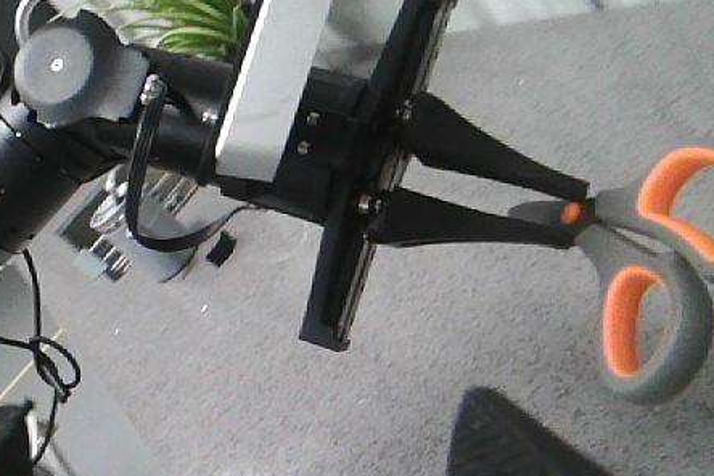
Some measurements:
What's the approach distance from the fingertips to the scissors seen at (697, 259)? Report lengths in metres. Approximately 0.10 metres.
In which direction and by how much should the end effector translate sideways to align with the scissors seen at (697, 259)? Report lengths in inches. I'd say 5 inches right.
